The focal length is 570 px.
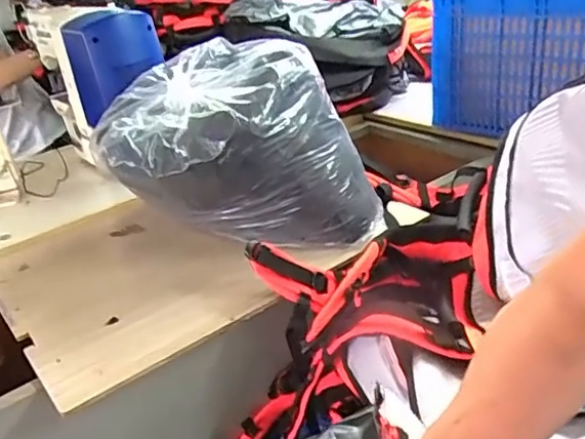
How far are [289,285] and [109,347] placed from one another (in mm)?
272

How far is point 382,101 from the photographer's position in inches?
62.30

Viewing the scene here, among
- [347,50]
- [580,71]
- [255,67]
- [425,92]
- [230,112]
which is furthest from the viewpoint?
[425,92]

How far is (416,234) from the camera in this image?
0.989 meters

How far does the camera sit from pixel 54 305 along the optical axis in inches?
35.31

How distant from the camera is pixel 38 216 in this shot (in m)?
1.209

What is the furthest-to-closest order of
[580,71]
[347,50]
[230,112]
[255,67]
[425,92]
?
[425,92] > [347,50] > [580,71] > [255,67] > [230,112]

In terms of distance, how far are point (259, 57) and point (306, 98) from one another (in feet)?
0.375

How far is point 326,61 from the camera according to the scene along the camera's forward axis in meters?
1.446

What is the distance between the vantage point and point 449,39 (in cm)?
125.6

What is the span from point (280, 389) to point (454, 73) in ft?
2.589

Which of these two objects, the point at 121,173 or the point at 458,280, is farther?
the point at 458,280

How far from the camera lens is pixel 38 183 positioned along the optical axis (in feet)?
4.701

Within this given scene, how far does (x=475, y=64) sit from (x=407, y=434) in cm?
99.0

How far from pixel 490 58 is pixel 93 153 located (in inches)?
33.06

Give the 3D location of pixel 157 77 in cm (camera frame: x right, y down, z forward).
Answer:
(-24.1, -25.3, 101.6)

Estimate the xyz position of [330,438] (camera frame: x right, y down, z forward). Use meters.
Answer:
(0.032, 0.184, 0.486)

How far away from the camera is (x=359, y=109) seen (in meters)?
1.501

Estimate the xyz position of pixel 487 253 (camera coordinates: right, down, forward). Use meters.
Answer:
(0.310, 0.055, 0.928)

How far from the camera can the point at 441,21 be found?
1232 mm

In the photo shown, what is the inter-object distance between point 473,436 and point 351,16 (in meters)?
1.372

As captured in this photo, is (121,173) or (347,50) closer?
(121,173)
